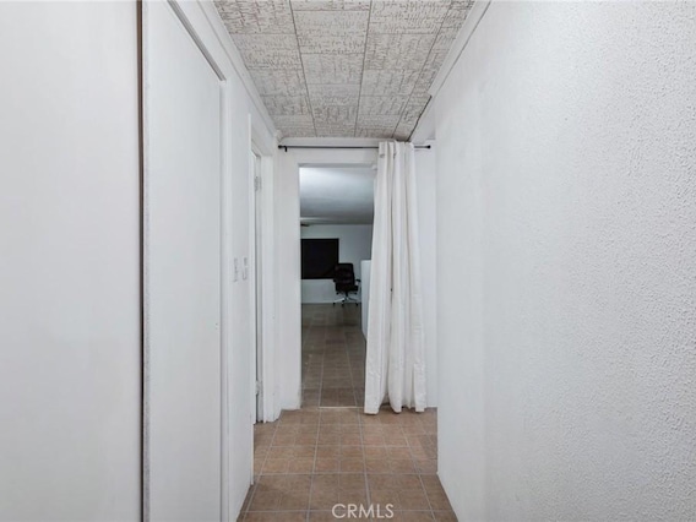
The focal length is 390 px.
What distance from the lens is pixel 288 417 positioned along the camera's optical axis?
324cm

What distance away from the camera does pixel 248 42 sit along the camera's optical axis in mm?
1813

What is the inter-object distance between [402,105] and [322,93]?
582mm

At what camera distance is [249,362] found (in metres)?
2.24

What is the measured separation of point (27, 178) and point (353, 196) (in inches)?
218

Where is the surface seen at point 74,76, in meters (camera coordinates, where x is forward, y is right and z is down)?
(0.78, -0.56, -0.38)

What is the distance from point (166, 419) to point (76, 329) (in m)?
0.48

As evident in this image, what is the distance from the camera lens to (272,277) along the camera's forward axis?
10.4ft

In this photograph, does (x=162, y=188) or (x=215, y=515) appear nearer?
(x=162, y=188)

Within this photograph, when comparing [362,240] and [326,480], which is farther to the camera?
[362,240]

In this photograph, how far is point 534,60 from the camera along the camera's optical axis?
42.7 inches

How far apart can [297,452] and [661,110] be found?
8.75ft

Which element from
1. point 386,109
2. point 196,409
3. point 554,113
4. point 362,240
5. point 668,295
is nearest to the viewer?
point 668,295

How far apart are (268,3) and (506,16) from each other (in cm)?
90

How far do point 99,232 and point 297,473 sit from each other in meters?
2.05

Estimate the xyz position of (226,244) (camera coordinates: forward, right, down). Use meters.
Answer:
(1.71, -0.54, -0.07)

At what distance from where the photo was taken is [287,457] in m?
2.56

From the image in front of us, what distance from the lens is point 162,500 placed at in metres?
1.11

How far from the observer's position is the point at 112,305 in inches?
36.2

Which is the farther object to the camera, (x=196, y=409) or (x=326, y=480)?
(x=326, y=480)

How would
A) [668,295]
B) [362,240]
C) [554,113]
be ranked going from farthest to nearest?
[362,240] > [554,113] > [668,295]

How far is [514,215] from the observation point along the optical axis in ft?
4.09

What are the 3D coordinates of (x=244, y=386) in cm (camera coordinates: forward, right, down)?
(209, -56, 68)
